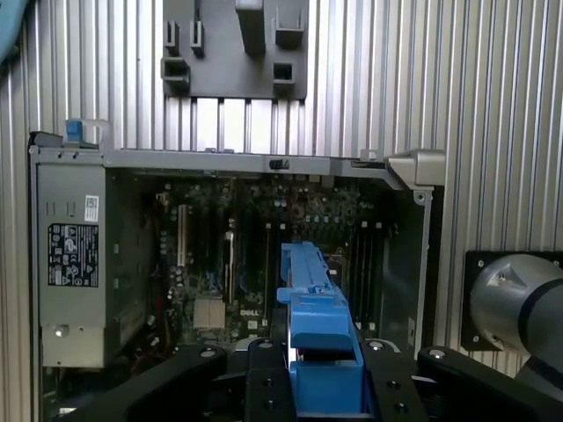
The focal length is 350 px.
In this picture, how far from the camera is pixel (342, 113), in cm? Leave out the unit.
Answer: 51.2
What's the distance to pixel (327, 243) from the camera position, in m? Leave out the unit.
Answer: 0.505
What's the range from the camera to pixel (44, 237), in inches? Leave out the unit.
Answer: 13.6
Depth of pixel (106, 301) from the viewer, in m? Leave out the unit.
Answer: 0.357
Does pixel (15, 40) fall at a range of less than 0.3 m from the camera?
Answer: nope
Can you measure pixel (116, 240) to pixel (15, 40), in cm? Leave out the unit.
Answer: 33.4
